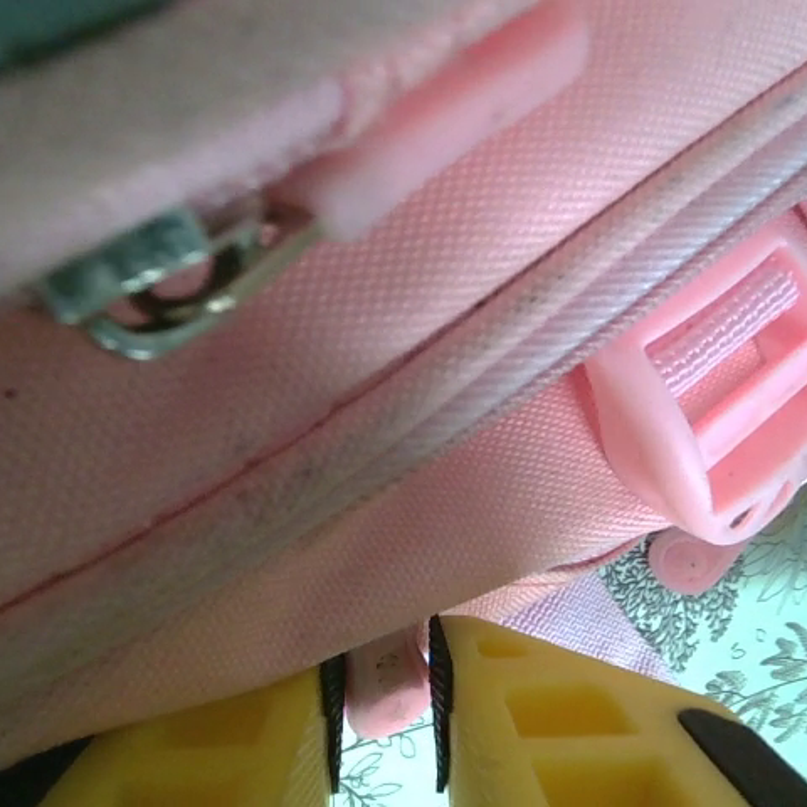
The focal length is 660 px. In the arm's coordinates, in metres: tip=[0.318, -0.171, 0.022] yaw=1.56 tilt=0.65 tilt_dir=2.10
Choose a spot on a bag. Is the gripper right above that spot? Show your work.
Bag: at (39, 601)
Where the gripper would land: (388, 644)
Error right in the picture: about -0.044 m
Error up in the picture: about 0.023 m
Picture right, in the arm's axes = (cos(yaw), sin(yaw)) = (cos(1.56), sin(1.56)) = (0.011, 1.000)
Picture up, in the arm's axes = (-sin(yaw), cos(yaw)) = (-1.000, 0.011)
Move = error right * picture right + error up * picture up = -0.044 * (0.011, 1.000) + 0.023 * (-1.000, 0.011) = (-0.023, -0.044) m
Goal = tip + move = (0.318, -0.171) + (-0.023, -0.044) = (0.295, -0.215) m
Distance to move = sqrt((-0.023)^2 + (-0.044)^2) = 0.050 m
Lined up (within 0.02 m)? 0.050 >= 0.02, so no
